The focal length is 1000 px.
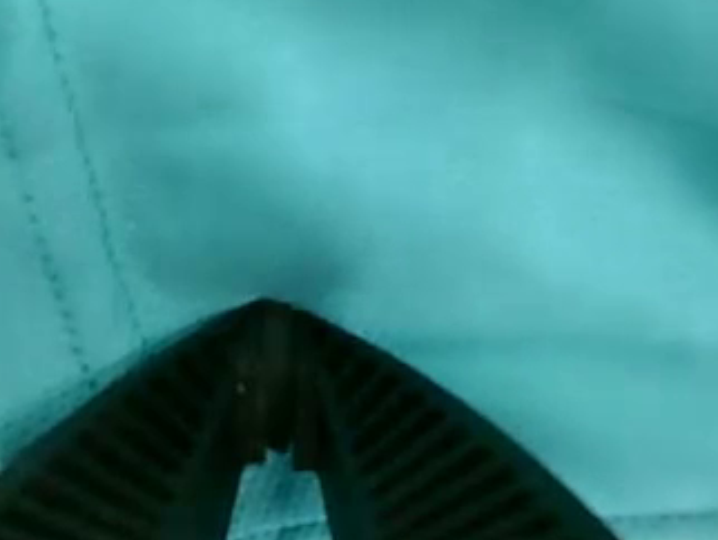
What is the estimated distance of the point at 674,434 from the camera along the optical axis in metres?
0.132

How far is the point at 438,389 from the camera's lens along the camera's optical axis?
107mm

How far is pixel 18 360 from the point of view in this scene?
118 millimetres

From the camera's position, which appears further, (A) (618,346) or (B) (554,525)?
(A) (618,346)

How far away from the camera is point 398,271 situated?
0.391ft

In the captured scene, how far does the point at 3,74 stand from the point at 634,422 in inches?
3.42

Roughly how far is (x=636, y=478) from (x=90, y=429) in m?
0.071

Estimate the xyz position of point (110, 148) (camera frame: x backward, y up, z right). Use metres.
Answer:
(-0.109, 0.013, -0.027)

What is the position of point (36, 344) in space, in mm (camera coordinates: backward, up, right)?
(-117, -9, -37)

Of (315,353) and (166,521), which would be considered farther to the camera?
(315,353)

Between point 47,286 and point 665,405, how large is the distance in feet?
0.255

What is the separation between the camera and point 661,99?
0.380 feet

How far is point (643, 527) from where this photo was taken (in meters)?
0.136

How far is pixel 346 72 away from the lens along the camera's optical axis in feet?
0.360

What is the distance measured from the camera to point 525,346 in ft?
0.415

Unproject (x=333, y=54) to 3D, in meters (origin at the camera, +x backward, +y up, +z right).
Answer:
(-0.109, 0.024, -0.003)

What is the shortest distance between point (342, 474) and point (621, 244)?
0.047m

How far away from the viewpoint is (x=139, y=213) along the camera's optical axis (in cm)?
11.3

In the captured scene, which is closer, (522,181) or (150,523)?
(150,523)
